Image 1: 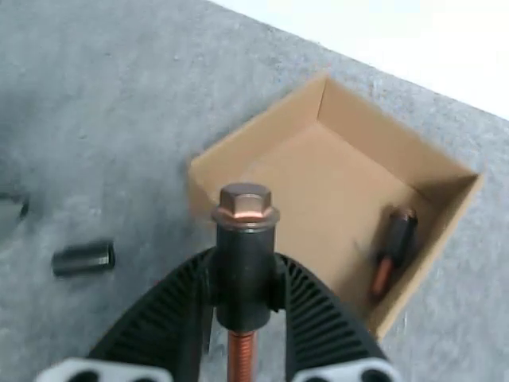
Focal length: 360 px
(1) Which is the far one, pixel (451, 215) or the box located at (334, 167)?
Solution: the box located at (334, 167)
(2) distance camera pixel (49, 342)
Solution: 213 mm
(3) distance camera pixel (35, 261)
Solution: 239 mm
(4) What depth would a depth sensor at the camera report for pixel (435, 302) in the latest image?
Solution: 259 mm
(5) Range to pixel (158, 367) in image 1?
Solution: 77 mm
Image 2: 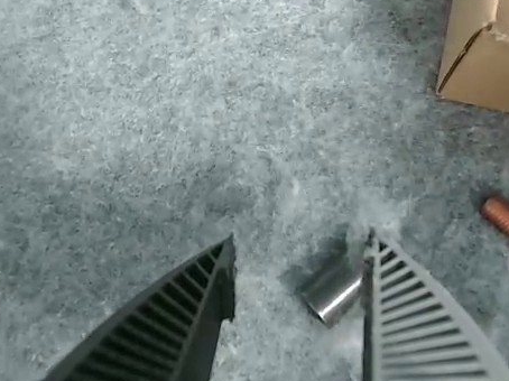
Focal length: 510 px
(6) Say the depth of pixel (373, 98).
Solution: 199 mm
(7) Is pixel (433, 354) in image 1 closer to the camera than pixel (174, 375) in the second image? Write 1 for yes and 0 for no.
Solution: 0
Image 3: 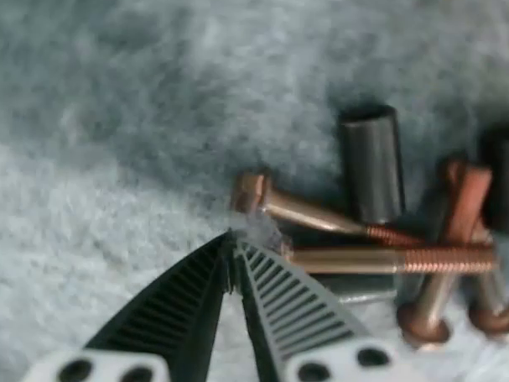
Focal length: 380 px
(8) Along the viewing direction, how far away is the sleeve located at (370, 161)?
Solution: 118 mm
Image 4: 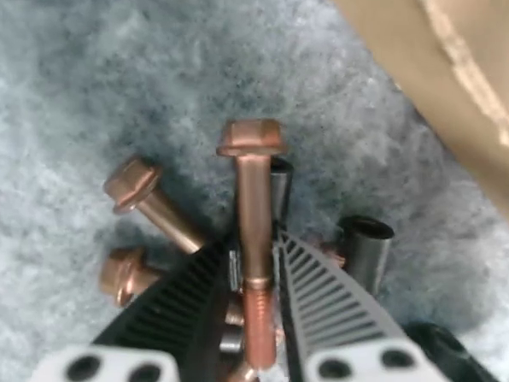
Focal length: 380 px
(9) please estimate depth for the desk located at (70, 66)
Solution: 108 mm
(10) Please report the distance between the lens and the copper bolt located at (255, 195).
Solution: 114 mm
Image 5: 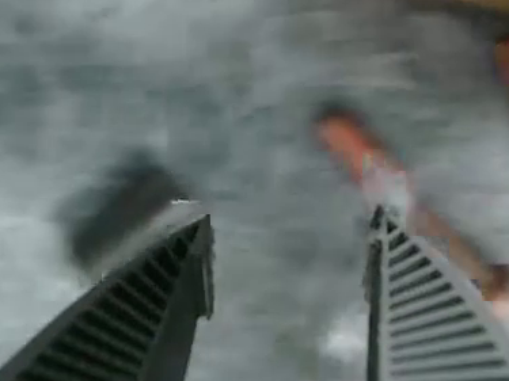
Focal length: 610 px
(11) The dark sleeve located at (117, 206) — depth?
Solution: 165 mm
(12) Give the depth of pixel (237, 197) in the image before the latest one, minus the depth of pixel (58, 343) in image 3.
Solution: -39 mm
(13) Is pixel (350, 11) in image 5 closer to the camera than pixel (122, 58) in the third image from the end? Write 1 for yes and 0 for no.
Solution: 0
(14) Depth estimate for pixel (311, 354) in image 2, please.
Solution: 175 mm
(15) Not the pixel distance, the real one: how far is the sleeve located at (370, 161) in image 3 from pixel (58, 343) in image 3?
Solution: 141 mm
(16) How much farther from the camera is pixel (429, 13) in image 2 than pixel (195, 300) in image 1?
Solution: 107 mm
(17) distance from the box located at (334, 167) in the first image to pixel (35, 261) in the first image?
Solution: 241 mm
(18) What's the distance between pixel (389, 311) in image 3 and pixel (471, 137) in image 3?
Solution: 71 mm
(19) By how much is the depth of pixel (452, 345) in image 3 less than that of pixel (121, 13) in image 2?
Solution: 60 mm
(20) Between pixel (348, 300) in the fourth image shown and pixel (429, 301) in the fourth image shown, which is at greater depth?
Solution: pixel (429, 301) in the fourth image shown
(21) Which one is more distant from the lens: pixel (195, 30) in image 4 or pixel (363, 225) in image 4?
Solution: pixel (363, 225) in image 4
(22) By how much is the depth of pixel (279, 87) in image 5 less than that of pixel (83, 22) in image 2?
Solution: 51 mm
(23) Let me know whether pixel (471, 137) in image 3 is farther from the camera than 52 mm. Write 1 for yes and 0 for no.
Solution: 1
